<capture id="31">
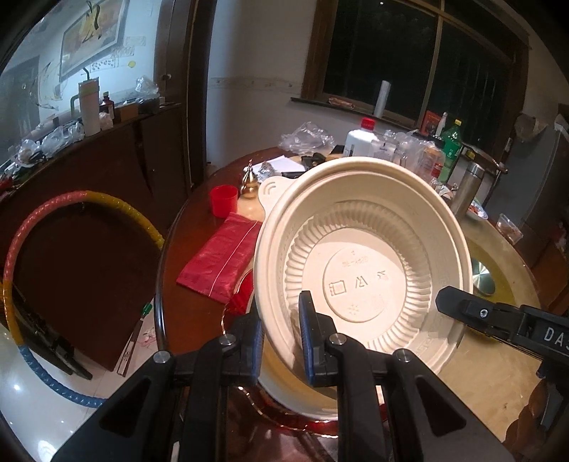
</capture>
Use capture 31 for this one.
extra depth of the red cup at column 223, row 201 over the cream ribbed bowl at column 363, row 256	9.2 inches
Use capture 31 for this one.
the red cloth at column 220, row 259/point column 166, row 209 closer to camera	The red cloth at column 220, row 259
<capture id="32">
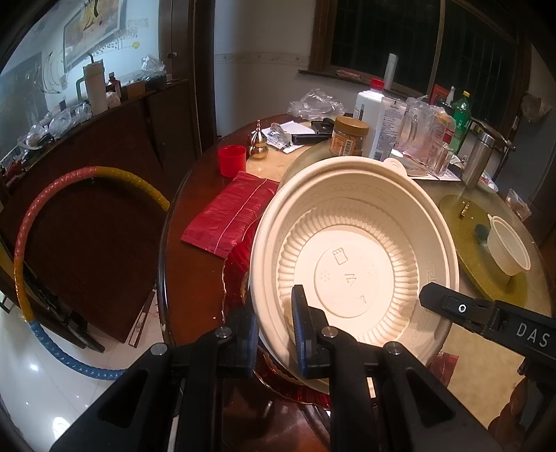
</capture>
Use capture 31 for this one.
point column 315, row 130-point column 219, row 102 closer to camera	Point column 315, row 130
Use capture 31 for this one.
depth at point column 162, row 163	42.8 inches
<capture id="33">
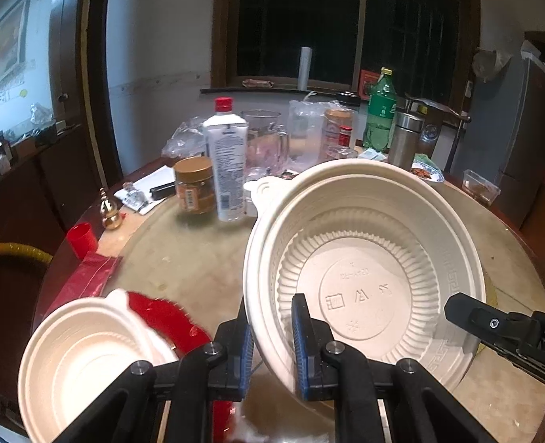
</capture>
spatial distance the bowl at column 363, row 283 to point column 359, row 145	32.4 inches
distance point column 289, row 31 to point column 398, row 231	64.1 inches
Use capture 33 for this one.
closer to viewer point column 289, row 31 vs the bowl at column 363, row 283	The bowl at column 363, row 283
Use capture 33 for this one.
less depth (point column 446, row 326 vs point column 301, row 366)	Point column 301, row 366
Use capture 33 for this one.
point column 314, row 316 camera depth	5.2 inches
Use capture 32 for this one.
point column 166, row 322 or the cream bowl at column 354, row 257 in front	The cream bowl at column 354, row 257
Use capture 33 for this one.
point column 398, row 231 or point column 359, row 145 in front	Point column 398, row 231
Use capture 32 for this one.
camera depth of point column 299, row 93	52.3 inches
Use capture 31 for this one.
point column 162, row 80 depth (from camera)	36.4 inches
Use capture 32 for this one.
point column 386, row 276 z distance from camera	5.8 inches
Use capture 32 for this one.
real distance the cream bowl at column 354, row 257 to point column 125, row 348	44.8 inches
